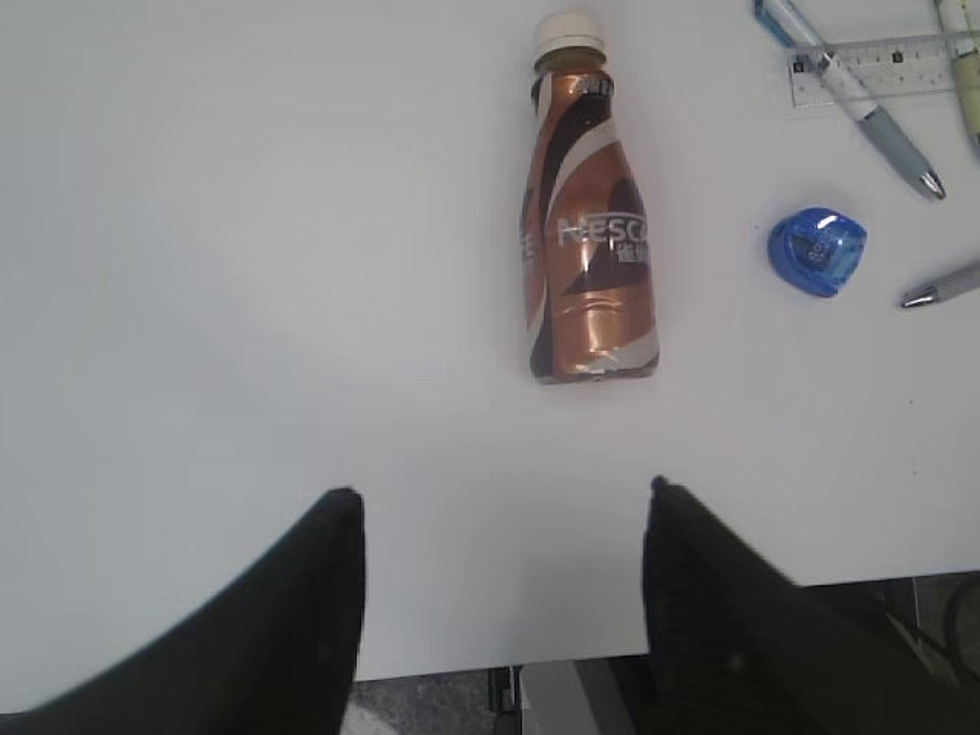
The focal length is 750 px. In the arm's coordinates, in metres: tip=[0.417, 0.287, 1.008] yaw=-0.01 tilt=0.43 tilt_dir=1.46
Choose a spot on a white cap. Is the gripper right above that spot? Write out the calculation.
White cap: pixel (567, 29)
Where the gripper would land: (475, 437)
Gap right in the picture ≈ 0.038 m
Gap up in the picture ≈ 0.182 m
Picture right, in the arm's axes = (cos(yaw), sin(yaw)) = (cos(-0.01), sin(-0.01)) = (1.000, -0.010)
Picture up, in the arm's axes = (-sin(yaw), cos(yaw)) = (0.010, 1.000)
Move = gap right × picture right + gap up × picture up = 0.038 × (1.000, -0.010) + 0.182 × (0.010, 1.000) = (0.040, 0.182) m
New position = tip + move = (0.417, 0.287) + (0.040, 0.182) = (0.457, 0.469) m
Distance to move = √(0.040² + 0.182²) = 0.186 m
Lined up (within 0.02 m)? 0.186 ≥ 0.02, so no
